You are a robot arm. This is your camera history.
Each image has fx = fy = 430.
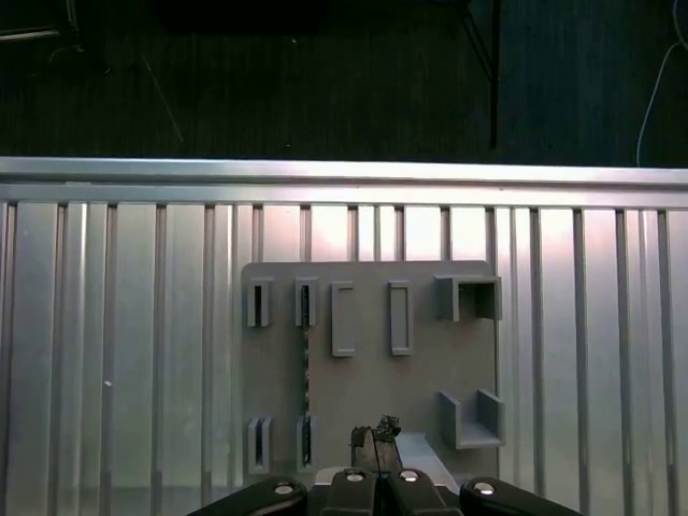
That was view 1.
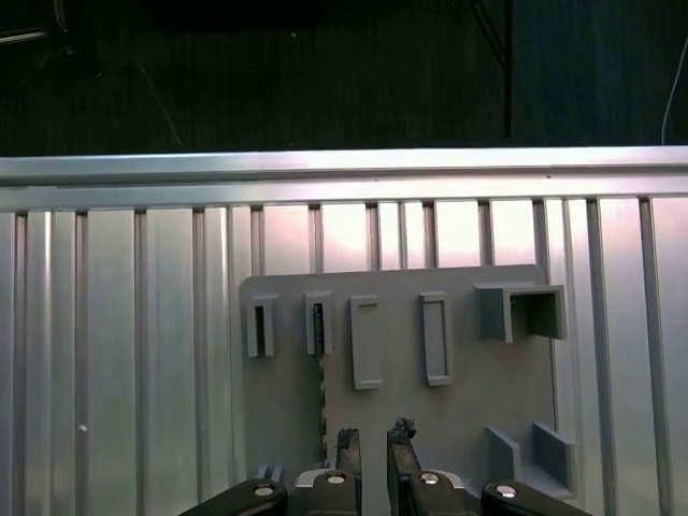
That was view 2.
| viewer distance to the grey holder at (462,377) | 28.5 cm |
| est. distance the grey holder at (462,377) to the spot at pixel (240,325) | 15.3 cm |
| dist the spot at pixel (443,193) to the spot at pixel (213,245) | 16.2 cm |
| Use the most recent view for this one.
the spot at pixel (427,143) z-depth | 110.6 cm |
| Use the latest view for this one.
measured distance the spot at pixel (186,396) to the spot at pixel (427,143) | 97.2 cm |
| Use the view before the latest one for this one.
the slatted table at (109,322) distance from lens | 34.0 cm |
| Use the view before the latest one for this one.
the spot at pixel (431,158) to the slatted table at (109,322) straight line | 99.8 cm |
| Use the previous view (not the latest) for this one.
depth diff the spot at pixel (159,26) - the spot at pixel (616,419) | 79.1 cm |
